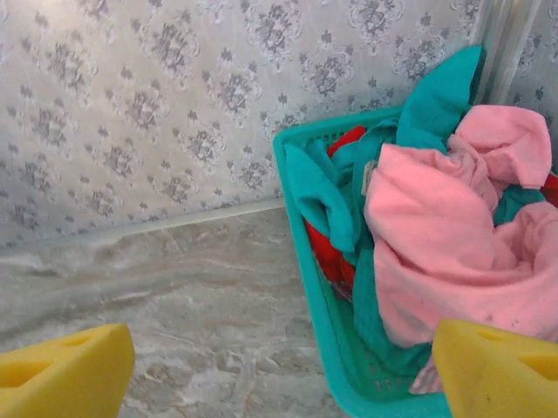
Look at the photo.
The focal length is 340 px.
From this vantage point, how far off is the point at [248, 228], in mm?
Roughly 478 millimeters from the viewpoint.
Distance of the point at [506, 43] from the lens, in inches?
The point at [506, 43] sits about 15 inches away.
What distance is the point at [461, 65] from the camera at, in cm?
Roughly 40 centimeters from the viewpoint.
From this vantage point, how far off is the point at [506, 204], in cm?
About 33 centimeters.
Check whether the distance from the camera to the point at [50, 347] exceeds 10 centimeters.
no
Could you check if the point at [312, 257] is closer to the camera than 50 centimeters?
yes
